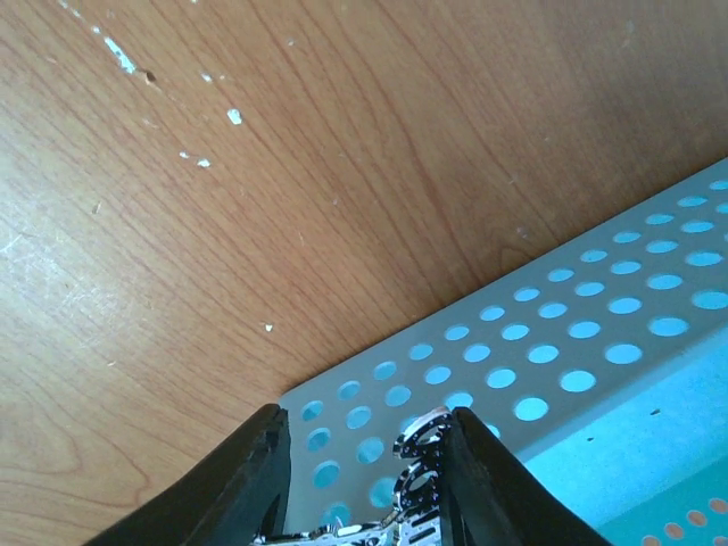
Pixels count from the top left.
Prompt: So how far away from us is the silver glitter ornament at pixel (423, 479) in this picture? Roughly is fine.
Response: Along the camera's viewing axis, the silver glitter ornament at pixel (423, 479) is 9 cm out.

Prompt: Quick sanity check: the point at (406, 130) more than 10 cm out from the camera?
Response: Yes.

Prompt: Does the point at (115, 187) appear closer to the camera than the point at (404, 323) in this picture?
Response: Yes.

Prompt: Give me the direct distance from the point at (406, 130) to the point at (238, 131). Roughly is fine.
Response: The point at (238, 131) lies at a distance from the point at (406, 130) of about 6 cm.

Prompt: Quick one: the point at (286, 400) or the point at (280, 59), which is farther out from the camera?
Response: Comparing how far the point at (280, 59) and the point at (286, 400) are from the camera, the farther is the point at (286, 400).

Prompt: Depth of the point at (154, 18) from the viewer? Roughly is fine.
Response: From the viewpoint of this photo, the point at (154, 18) is 12 cm away.

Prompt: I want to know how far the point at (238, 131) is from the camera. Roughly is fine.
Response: The point at (238, 131) is at a depth of 14 cm.

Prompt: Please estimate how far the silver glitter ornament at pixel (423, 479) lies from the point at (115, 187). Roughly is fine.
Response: In the real scene, the silver glitter ornament at pixel (423, 479) and the point at (115, 187) are separated by 12 cm, point to point.

